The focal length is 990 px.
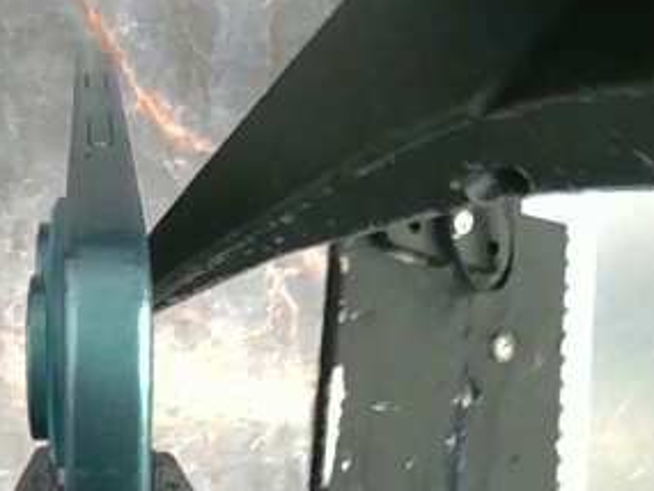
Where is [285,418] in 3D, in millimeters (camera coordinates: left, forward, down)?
(17, 379, 66)

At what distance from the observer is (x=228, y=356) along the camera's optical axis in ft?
1.219

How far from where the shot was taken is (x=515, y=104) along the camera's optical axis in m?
0.129

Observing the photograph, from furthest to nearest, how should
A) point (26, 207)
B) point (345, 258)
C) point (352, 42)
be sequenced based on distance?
point (345, 258), point (26, 207), point (352, 42)

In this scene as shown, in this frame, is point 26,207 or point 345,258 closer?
point 26,207

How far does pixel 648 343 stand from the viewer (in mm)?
484

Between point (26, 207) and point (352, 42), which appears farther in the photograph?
point (26, 207)

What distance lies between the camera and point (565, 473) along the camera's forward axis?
1.449 feet

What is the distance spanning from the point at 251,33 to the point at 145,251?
0.331 metres

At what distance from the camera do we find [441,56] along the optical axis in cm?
15.1

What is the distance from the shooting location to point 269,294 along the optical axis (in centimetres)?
38.6

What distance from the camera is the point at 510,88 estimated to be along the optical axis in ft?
0.436

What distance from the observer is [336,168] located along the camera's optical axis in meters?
0.152

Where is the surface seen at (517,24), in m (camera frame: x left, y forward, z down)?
(-0.024, 0.142, -0.029)

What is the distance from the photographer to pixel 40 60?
14.04 inches

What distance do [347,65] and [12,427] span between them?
0.205 meters

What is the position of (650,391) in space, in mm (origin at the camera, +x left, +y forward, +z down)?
(-143, 478, 67)

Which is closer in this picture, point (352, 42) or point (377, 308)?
point (352, 42)

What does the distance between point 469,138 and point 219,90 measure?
0.268 m

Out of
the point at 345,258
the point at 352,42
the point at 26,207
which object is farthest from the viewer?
the point at 345,258

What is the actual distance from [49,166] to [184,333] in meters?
0.078

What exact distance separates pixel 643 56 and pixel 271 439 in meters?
0.278

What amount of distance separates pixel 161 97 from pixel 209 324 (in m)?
0.088
